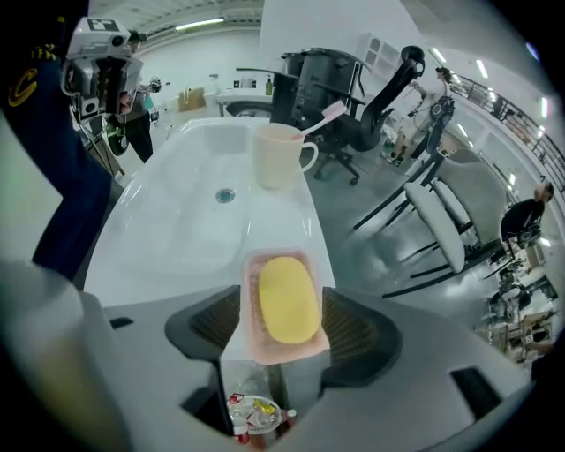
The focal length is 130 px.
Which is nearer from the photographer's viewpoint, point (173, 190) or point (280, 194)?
point (280, 194)

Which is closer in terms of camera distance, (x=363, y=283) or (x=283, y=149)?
(x=283, y=149)

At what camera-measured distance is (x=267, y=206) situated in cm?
22.0

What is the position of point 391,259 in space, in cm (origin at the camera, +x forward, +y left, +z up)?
(72.7, -73.6, -24.9)

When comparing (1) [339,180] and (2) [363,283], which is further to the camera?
(1) [339,180]

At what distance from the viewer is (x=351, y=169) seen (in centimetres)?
106.9

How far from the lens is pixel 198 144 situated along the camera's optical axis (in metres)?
0.39

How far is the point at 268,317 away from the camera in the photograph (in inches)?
4.77

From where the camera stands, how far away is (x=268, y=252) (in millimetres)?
167

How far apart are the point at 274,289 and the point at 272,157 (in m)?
0.18

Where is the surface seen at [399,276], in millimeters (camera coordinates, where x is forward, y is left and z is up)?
(666, -769, -352)

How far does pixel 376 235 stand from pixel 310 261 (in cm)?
91.2

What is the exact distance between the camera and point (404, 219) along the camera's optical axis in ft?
3.17

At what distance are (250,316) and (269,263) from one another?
0.07 m

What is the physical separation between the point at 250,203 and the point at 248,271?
4.56 inches

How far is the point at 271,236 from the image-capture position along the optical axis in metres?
0.19

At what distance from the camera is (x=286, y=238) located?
0.617ft

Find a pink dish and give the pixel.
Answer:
(288, 350)
